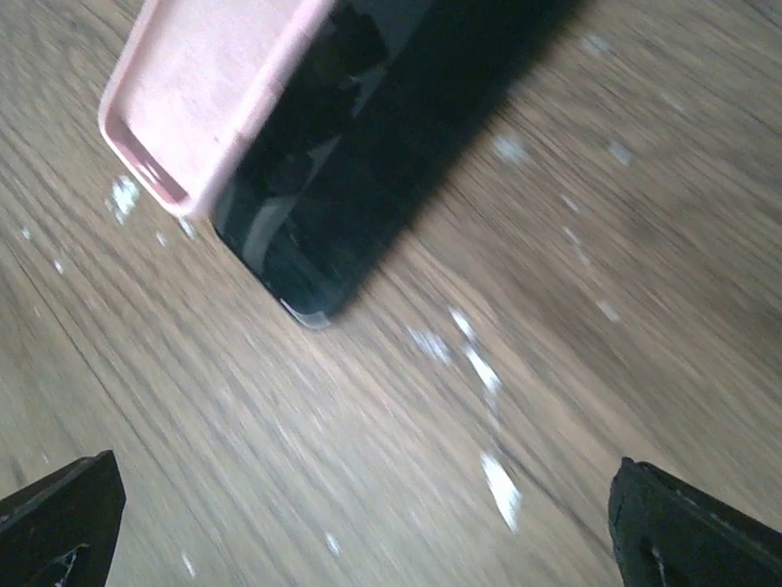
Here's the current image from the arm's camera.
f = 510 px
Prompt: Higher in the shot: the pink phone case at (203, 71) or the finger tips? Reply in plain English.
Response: In the shot, the pink phone case at (203, 71) appears higher than the finger tips.

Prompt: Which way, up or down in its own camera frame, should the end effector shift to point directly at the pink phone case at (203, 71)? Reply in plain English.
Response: It's up.

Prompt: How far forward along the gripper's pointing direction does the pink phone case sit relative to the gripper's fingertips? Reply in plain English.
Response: Approximately 6.1 inches.

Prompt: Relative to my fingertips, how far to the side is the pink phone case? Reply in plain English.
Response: It's 2.8 inches to the left.

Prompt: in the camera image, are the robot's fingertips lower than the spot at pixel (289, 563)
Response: No.

